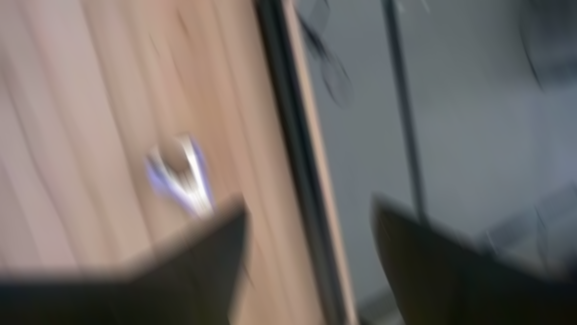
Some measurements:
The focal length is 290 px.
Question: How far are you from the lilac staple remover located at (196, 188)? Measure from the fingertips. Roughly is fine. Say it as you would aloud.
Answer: one hundred fifty millimetres

